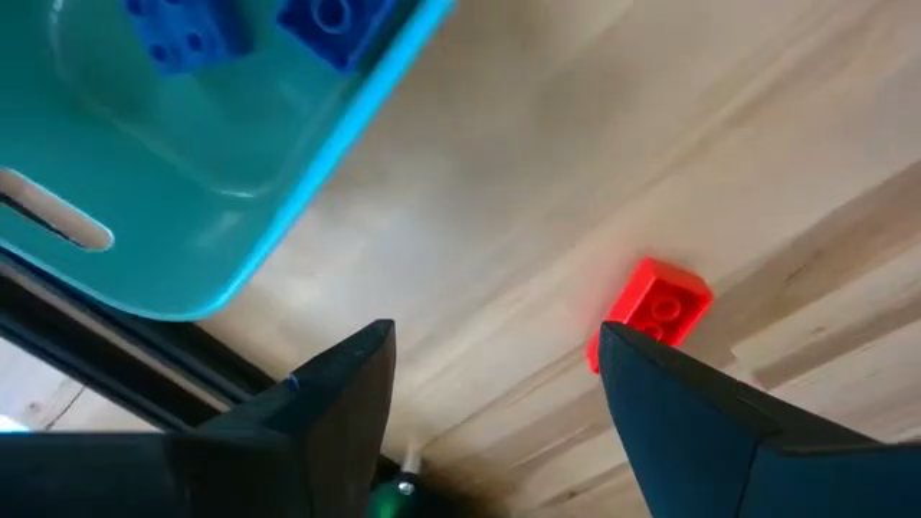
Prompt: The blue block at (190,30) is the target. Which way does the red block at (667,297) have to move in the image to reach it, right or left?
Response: Left

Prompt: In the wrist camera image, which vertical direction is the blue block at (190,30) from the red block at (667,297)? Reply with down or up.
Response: Up

